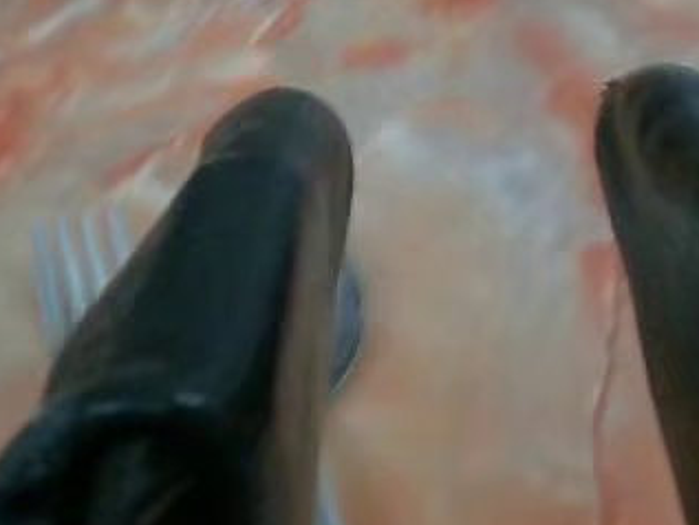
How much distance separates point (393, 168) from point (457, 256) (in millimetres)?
40

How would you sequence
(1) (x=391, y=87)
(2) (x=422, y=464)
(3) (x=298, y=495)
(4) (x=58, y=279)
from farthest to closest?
(1) (x=391, y=87), (4) (x=58, y=279), (2) (x=422, y=464), (3) (x=298, y=495)

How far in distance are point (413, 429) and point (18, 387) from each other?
0.091 m

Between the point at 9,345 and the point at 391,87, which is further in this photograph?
the point at 391,87

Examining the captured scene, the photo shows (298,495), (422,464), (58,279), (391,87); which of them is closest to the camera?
(298,495)

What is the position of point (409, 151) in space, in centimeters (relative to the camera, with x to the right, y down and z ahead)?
(1.8, -3.3, 26.2)

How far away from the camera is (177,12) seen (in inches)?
12.91

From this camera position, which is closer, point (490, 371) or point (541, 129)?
point (490, 371)

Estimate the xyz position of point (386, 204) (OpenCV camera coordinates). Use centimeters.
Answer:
(1.0, -1.6, 24.6)

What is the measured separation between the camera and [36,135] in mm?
281

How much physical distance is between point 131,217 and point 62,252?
0.020 meters

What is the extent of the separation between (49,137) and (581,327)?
0.559 ft

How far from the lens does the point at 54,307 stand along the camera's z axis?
0.230 m

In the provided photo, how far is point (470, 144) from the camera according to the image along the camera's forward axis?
0.263 m

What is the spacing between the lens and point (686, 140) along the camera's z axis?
78mm

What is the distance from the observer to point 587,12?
31.2 centimetres

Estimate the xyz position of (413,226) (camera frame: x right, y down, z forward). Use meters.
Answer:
(0.017, -0.010, 0.240)

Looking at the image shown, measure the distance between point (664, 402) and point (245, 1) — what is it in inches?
10.80

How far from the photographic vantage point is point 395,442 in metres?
0.194

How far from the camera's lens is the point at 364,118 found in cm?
27.5

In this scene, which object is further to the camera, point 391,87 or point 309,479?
point 391,87

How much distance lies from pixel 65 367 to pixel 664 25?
279 mm

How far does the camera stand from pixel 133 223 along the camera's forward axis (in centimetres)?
24.8
